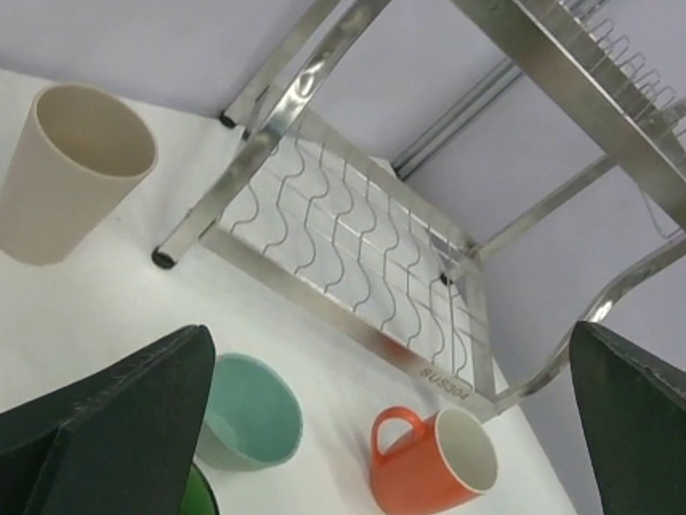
Operator: does the point at (399, 141) sit closer to the lens than the point at (633, 292) does
Return a boolean.
Robot: false
Operator: How far off is the point at (409, 194) from the point at (552, 82)?
Robot: 0.399 m
Operator: Not the pixel distance, the real one: how far is the point at (374, 366) from the point at (643, 162)?
Robot: 0.358 m
